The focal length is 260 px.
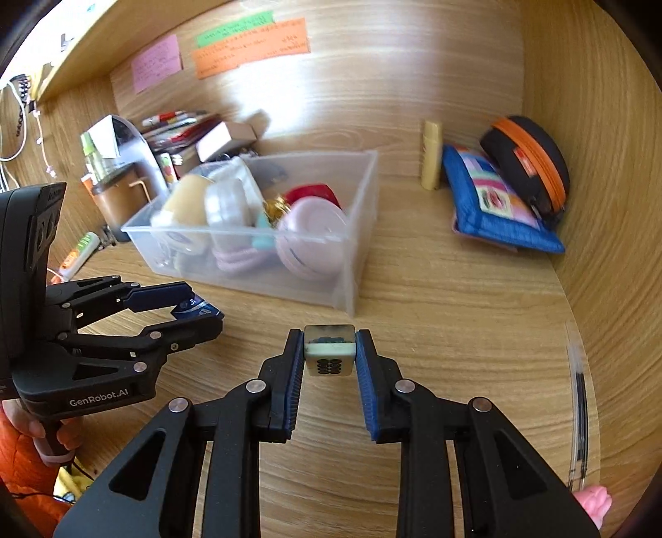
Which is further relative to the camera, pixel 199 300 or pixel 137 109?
pixel 137 109

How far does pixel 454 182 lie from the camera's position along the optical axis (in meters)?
0.249

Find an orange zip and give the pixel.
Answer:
(540, 160)

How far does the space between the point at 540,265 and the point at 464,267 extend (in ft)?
0.348

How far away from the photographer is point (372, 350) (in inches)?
3.97

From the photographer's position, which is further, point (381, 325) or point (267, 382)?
point (381, 325)

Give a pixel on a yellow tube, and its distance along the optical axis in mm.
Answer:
(431, 155), 296 mm

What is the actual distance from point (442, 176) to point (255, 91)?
323 millimetres

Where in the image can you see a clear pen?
(579, 397)

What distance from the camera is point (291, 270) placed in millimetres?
186

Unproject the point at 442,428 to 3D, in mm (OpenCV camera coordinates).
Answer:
(32, 42, 56)

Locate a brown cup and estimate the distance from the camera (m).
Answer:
[120,199], 0.292 m

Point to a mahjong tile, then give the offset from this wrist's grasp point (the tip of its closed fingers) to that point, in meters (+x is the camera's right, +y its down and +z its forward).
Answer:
[330,351], offset (0.000, -0.002, -0.016)

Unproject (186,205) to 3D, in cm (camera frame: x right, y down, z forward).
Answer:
(-13.4, -6.7, 21.2)

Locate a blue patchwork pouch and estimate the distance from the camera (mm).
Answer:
(492, 207), 198 mm

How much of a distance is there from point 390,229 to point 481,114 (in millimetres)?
239

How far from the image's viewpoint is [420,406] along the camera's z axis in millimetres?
67

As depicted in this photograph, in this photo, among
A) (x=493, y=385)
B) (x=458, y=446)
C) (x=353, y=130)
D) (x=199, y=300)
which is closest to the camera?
(x=458, y=446)

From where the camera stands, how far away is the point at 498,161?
0.721 ft

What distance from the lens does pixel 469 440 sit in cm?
5.5

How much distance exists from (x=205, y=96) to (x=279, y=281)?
393 millimetres

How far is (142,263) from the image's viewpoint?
28.8 cm

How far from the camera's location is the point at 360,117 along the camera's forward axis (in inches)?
12.94
